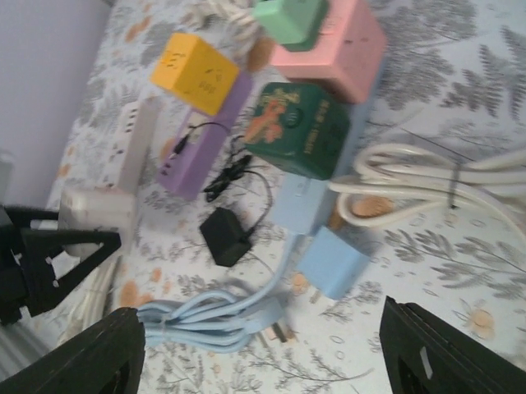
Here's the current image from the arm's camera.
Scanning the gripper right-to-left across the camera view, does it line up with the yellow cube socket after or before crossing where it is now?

after

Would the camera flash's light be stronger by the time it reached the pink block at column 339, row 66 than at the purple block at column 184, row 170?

yes

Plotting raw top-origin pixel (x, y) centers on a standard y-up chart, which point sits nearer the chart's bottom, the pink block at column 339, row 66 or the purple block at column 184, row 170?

the pink block

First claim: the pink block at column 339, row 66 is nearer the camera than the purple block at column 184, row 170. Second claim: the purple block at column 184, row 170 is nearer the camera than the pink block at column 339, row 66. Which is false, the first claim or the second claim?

the second claim

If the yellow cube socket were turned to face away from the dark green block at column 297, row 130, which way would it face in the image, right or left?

left

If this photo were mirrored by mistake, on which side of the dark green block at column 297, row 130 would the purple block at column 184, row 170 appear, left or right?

right

